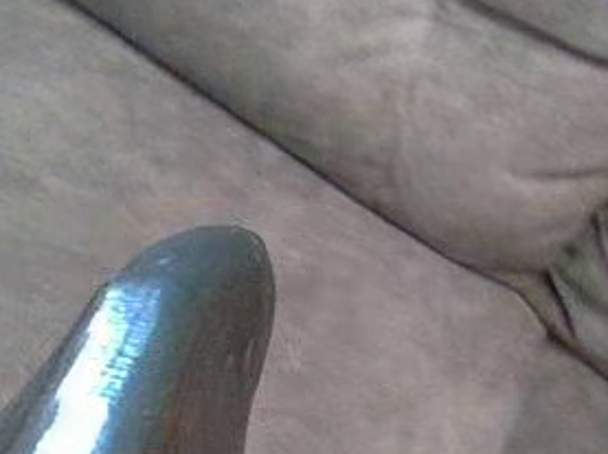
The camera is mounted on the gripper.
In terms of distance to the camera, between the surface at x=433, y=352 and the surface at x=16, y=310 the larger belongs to the surface at x=433, y=352.
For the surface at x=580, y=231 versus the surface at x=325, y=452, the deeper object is the surface at x=580, y=231.
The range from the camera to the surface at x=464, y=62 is 46 cm.
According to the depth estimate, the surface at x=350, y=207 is 50 cm from the camera.
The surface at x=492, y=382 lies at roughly 47 cm from the camera.
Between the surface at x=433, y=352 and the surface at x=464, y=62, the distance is 15 cm.
